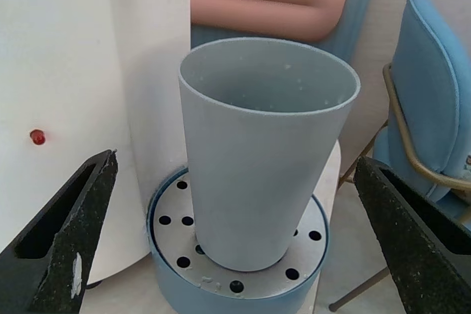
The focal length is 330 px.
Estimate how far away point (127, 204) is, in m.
0.197
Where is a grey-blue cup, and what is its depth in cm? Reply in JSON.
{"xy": [269, 89], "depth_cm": 17.7}
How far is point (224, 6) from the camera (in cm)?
102.7
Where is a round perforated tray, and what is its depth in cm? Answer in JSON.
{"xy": [264, 283], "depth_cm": 18.5}
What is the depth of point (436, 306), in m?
0.076
